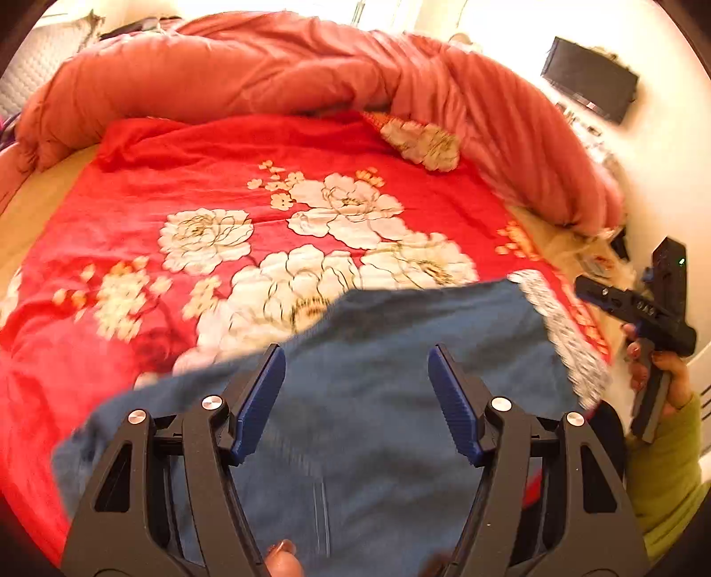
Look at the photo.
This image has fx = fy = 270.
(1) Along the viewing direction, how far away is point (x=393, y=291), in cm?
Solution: 24.8
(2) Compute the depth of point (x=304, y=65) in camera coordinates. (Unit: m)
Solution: 0.404
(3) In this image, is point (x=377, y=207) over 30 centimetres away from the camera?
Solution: Yes
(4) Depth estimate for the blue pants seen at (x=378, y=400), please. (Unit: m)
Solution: 0.185
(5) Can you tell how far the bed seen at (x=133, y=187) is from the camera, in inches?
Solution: 11.3
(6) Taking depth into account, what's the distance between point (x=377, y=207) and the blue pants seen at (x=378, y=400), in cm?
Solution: 26.9
